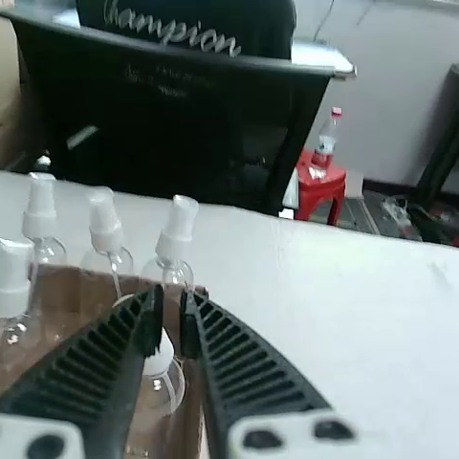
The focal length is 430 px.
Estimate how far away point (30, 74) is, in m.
0.665
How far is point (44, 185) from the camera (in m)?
0.281
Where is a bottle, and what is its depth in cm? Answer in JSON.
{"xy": [328, 134], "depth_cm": 123.2}
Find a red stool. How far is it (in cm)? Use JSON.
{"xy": [316, 190], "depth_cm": 125.7}
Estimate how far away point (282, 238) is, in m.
0.524
